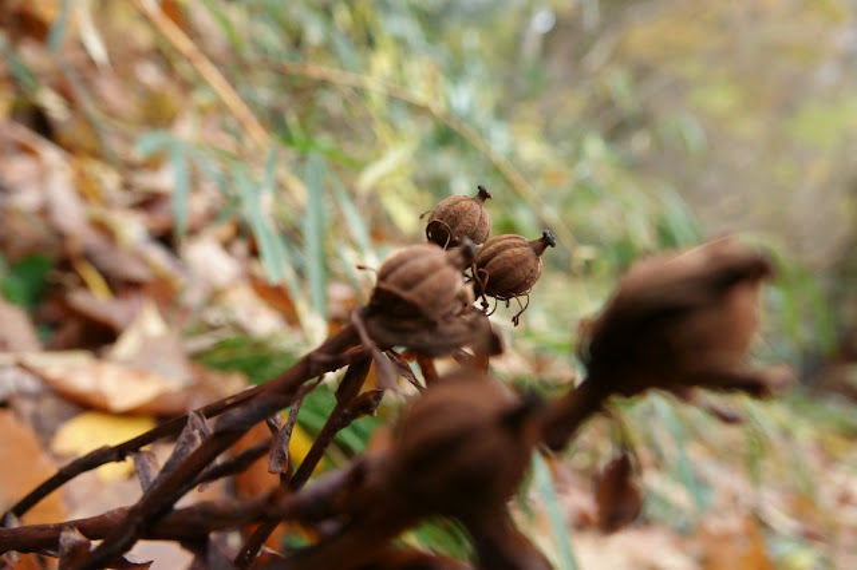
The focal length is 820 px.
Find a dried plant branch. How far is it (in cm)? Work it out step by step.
Position in the image: (447, 122)
Edges: (271, 60), (576, 240)
Size in the image = sqrt((576 - 271)**2 + (240 - 60)**2) = 354 px
True size ~ 18.0 cm
Depth = focal length * true size / size in the image = 820 * 18.0 / 354 = 41.7 cm
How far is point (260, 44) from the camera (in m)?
0.494
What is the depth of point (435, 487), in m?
0.091
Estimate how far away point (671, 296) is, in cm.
9.7
